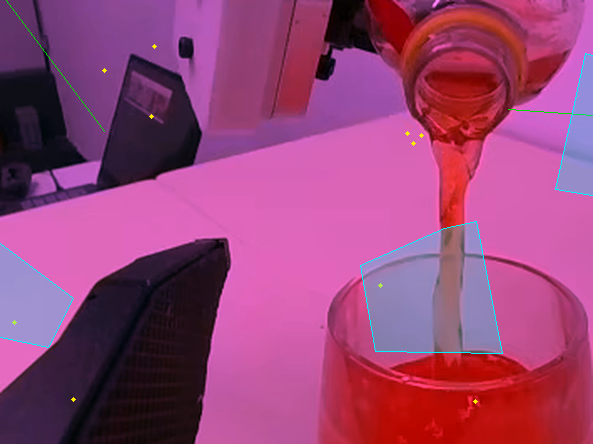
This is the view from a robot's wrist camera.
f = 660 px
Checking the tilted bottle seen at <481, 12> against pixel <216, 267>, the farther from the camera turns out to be the tilted bottle seen at <481, 12>.
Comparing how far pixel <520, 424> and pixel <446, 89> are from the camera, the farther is pixel <446, 89>.
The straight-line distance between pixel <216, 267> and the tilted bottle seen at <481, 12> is 11 cm.
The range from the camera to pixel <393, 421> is 14 cm.
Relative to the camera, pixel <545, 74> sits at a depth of 18 cm.
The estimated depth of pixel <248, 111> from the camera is 17 cm.
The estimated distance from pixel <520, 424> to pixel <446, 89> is 8 cm.
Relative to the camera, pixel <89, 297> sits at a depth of 8 cm.
